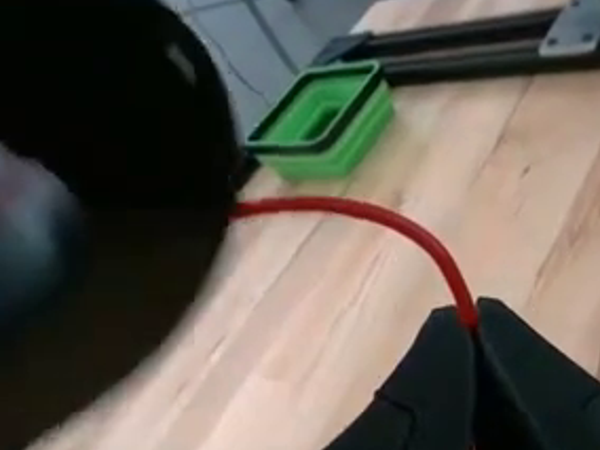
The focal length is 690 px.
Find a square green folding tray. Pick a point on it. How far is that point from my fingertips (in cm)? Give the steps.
Where the fingertips would meet: pixel (466, 344), depth ≈ 11.0 cm
Square green folding tray: pixel (324, 146), depth ≈ 59.9 cm
Ahead = object depth − fingertip depth = 59.9 − 11.0 = 48.9 cm
Right of the fingertips ≈ -7.9 cm
Down from the fingertips ≈ -8.7 cm
Distance = √(ahead² + right² + down²) = √(48.9² + (-7.9)² + (-8.7)²) = 50.3 cm
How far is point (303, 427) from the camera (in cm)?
43.0
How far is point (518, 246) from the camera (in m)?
0.456
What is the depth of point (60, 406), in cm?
8.3
